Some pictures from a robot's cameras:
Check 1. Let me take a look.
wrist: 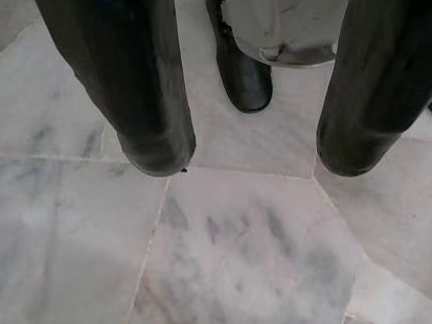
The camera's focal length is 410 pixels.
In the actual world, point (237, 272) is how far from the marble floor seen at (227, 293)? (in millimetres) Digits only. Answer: 35
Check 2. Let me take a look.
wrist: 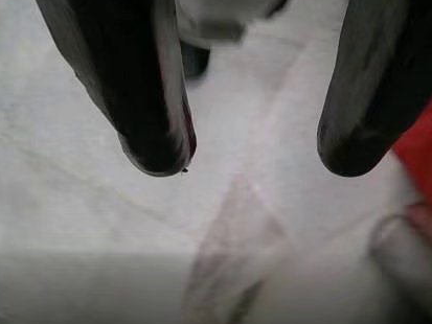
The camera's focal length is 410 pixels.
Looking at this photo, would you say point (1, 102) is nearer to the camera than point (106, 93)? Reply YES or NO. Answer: NO
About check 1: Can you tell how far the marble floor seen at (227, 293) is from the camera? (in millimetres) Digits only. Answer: 605
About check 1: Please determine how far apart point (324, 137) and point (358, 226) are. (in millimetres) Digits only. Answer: 560
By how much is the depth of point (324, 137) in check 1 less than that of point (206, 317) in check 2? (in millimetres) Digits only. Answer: 557
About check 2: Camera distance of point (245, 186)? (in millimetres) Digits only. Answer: 640
